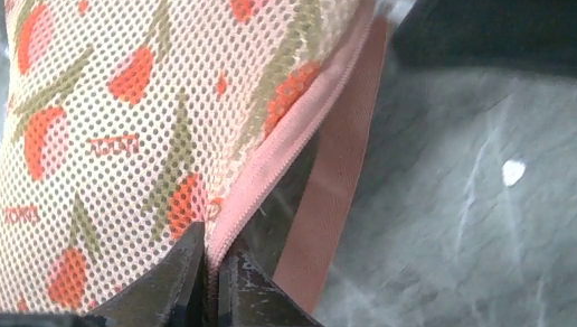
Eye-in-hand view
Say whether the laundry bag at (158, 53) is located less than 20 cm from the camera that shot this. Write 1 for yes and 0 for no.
1

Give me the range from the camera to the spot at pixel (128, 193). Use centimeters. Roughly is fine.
16 cm

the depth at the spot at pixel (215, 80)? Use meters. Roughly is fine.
0.15 m

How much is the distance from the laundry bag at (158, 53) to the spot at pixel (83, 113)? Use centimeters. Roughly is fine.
4 cm

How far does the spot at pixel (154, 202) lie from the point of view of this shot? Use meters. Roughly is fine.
0.16 m

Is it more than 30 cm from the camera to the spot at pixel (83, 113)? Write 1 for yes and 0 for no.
0

